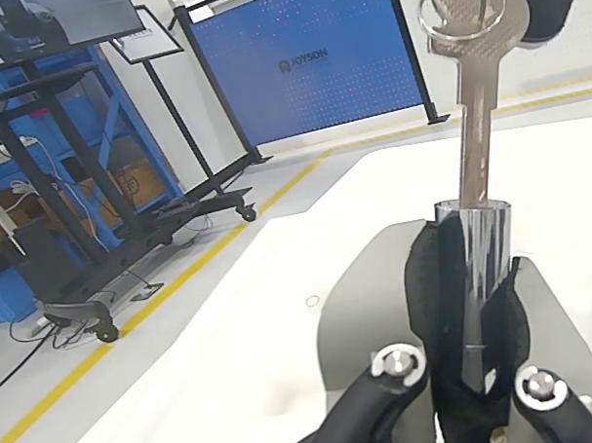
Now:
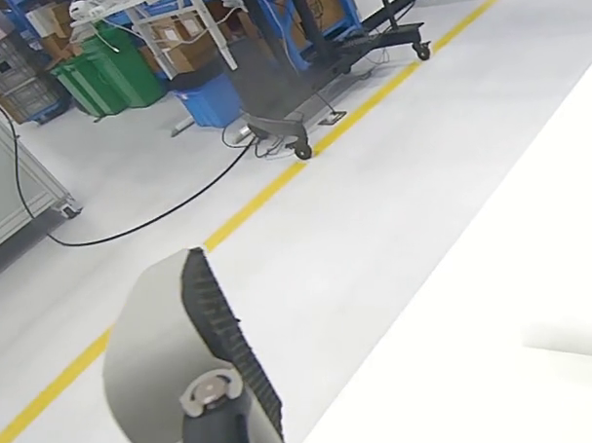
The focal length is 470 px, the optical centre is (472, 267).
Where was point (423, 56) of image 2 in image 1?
[249, 218]
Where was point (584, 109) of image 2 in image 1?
[274, 241]
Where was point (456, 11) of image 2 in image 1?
[284, 174]
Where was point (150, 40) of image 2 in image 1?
out of view
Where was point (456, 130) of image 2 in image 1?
hidden
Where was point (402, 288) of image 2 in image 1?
out of view
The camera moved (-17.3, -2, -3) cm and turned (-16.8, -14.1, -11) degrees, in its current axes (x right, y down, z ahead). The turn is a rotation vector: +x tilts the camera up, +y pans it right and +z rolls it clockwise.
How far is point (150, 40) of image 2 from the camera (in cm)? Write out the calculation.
Same point in image 1: out of view, so can't triangulate
Depth ≈ 265.2 cm
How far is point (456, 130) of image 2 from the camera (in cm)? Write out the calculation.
Same point in image 1: hidden, so can't triangulate
Depth ≈ 185.2 cm
